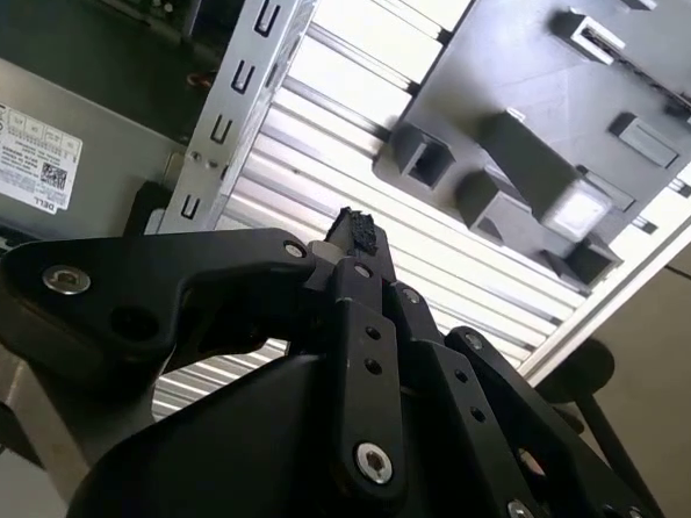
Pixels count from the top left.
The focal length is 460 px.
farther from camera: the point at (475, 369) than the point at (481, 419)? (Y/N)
Y.
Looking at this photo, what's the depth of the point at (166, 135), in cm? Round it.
19
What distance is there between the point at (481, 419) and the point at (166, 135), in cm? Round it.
17
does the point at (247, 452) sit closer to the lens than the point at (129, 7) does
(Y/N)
Y.
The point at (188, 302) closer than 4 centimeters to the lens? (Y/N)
N.
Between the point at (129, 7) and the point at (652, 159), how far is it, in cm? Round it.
39
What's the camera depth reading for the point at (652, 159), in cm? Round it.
35
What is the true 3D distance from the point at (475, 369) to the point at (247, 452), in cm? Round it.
6
